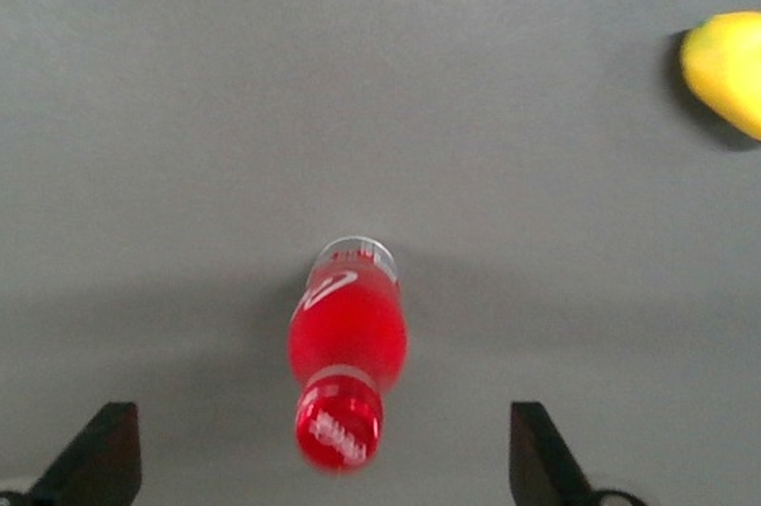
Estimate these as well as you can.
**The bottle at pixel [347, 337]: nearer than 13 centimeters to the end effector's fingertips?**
Yes

